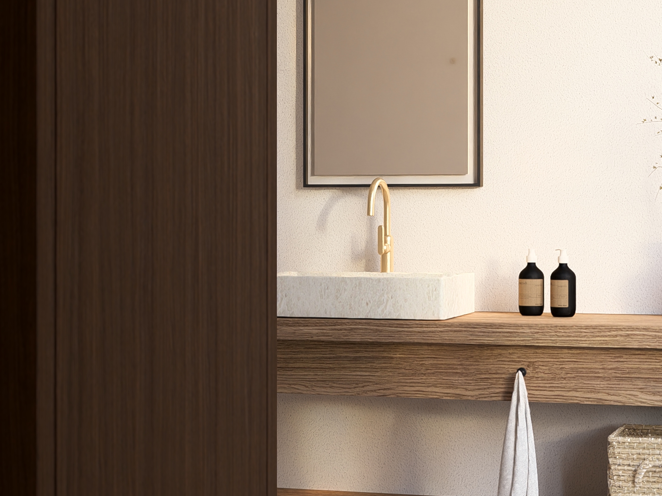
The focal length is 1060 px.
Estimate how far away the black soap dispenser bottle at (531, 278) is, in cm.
295.7
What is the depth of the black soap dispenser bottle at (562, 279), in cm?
293.2
